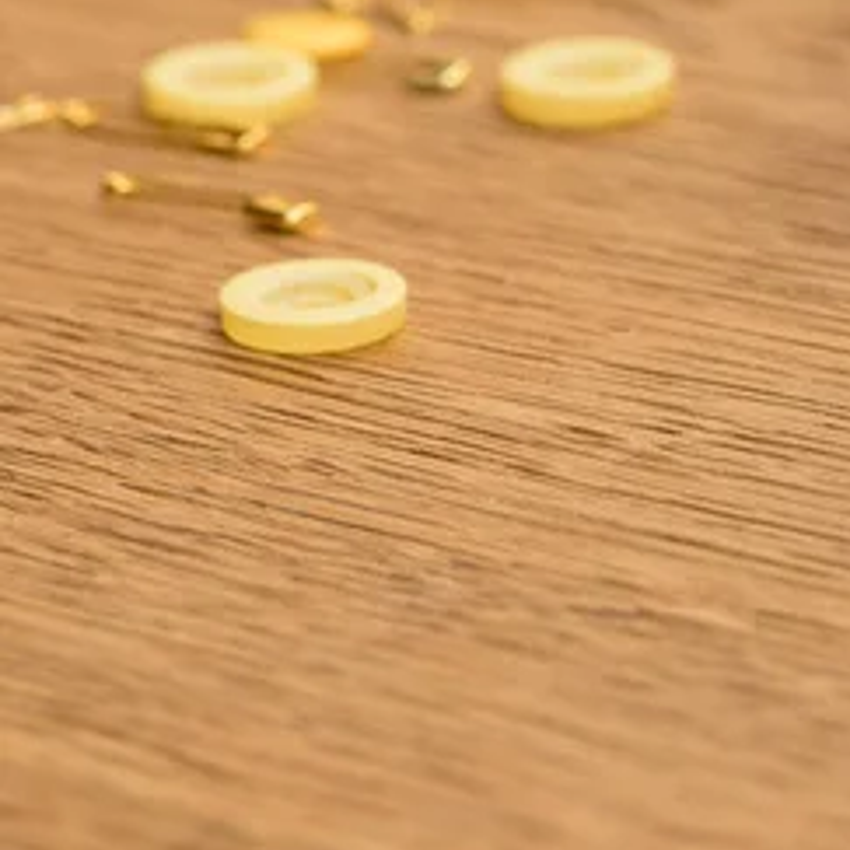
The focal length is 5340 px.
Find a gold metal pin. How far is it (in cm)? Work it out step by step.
Pixel: (218, 201)
Endpoints: (103, 180), (320, 218)
Size in pixels = √((320 - 103)² + (218 - 180)²) = 220 px
Physical size ≈ 2.0 cm
Depth = focal length · physical size / size in pixels = 5340 · 2.0 / 220 = 48.5 cm
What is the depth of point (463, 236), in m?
0.491
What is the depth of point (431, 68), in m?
0.528
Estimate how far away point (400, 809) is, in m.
0.405
